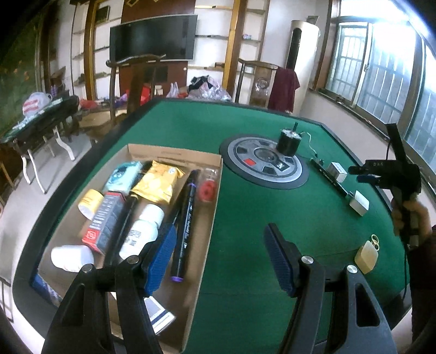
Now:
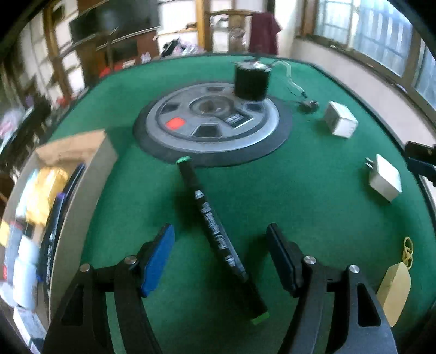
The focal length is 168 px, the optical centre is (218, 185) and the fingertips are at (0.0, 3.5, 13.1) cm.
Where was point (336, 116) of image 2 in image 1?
[336, 172]
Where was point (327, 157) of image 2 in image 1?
[327, 192]
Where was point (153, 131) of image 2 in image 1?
[237, 163]
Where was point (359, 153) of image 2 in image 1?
[345, 190]
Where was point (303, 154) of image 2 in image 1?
[315, 189]
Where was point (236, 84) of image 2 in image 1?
[279, 143]
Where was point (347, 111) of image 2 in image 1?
[342, 168]
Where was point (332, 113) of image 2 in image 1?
[333, 170]
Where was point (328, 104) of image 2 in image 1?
[331, 163]
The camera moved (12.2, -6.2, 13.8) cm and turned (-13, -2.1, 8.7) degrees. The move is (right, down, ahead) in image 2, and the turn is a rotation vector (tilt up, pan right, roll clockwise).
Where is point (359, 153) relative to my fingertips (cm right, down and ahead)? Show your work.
In image 1: (345, 190)
Lens distortion: too large to triangulate
Depth by eye ~ 17.8 cm
Right of the camera ~ 20.5 cm
Down from the camera ~ -4.6 cm
Offset = (right, down, depth) - fingertips = (20.5, -4.6, 17.8) - (0.0, 3.5, 13.1) = (20.5, -8.1, 4.7) cm
Between the fingers? no
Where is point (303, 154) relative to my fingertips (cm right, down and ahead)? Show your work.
In image 1: (315, 189)
Lens distortion: too large to triangulate
Depth by eye ~ 17.3 cm
Right of the camera ~ 9.8 cm
Down from the camera ~ -3.6 cm
Offset = (right, down, depth) - fingertips = (9.8, -3.6, 17.3) - (0.0, 3.5, 13.1) = (9.8, -7.1, 4.2) cm
Between the fingers? no
